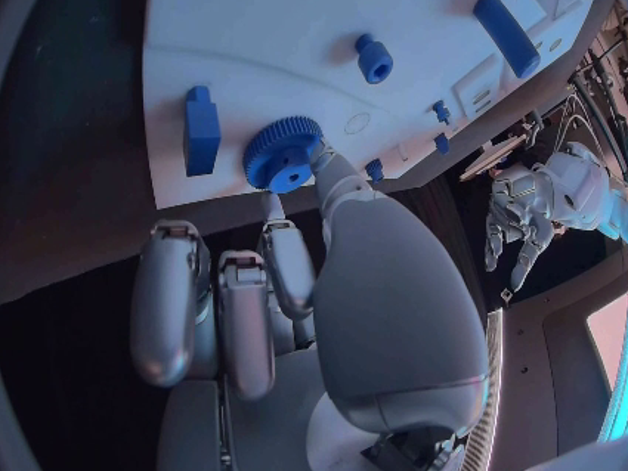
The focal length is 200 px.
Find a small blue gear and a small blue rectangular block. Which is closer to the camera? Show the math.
Small blue gear: at (278, 158), depth ≈ 11.8 cm
Small blue rectangular block: at (201, 136), depth ≈ 6.1 cm
Compare the depths: 6.1 < 11.8
Closer: small blue rectangular block
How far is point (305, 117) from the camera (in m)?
0.117
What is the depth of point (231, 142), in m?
0.105
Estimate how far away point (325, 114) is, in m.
0.125
